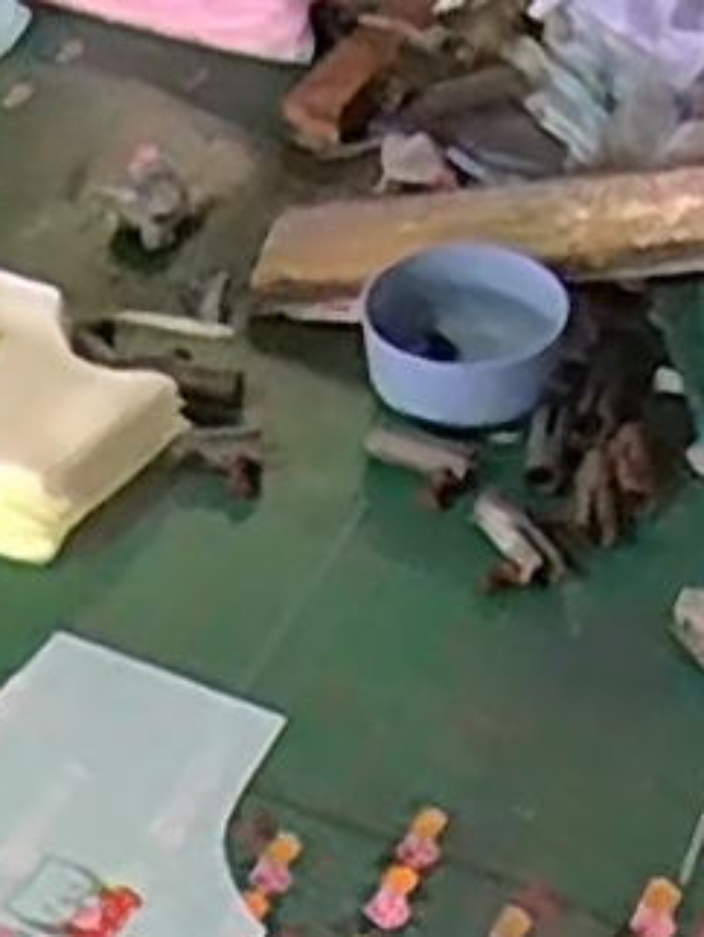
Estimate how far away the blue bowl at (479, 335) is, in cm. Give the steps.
Endpoints: (361, 321), (568, 321)
Actual size ≈ 11.4 cm
Apparent size = 568 - 361 = 207 px
Focal length ≈ 1860 px
Depth = focal length * actual size / apparent size = 1860 * 11.4 / 207 = 102.4 cm
